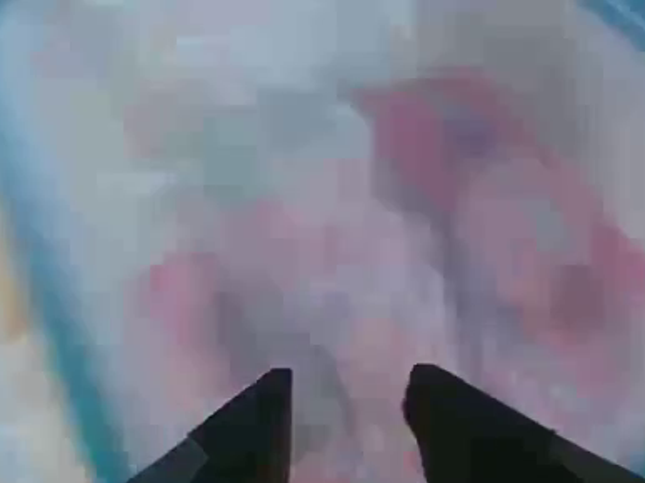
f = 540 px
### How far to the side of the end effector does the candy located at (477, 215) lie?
right: 2.1 in

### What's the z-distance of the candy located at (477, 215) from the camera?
about 8.1 in

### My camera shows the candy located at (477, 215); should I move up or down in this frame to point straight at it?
up

